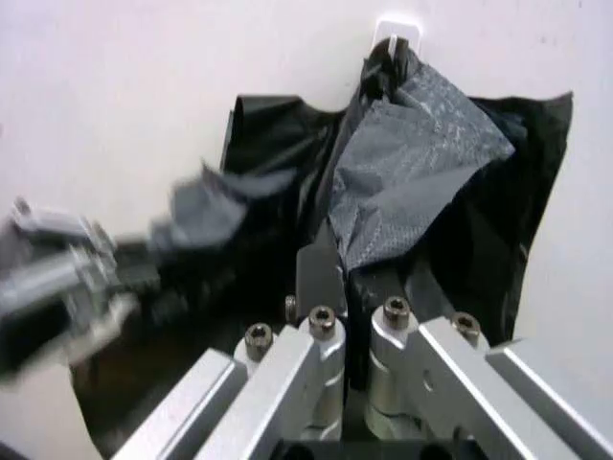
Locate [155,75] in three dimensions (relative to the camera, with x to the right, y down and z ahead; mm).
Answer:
(-209, -168, 432)

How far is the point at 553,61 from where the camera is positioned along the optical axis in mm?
306

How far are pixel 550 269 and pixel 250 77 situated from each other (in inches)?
14.79

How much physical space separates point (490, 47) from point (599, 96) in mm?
104

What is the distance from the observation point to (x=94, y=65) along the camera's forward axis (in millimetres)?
458

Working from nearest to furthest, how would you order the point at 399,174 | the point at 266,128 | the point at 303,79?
the point at 399,174 < the point at 266,128 < the point at 303,79

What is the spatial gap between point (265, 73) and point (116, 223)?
281 mm

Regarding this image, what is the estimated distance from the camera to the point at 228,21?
399 millimetres

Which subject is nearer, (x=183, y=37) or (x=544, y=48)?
(x=544, y=48)

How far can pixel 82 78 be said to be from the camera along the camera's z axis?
465 mm

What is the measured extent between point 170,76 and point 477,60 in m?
0.38

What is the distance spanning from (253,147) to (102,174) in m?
0.30

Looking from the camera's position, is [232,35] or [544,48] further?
[232,35]

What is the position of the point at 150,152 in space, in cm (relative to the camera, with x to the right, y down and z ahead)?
(-21.9, -8.8, 43.9)

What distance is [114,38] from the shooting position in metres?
0.45

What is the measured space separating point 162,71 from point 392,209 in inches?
16.86

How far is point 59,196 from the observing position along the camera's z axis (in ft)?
1.60

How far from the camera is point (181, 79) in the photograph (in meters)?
0.42

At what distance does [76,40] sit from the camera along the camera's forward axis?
1.524 ft

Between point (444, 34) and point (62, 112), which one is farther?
point (62, 112)

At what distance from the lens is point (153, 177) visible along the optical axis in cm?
44.0

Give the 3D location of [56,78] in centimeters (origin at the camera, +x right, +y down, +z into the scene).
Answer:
(-38.9, -18.5, 47.8)

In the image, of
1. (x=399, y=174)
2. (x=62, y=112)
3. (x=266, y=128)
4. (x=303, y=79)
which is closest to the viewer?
(x=399, y=174)
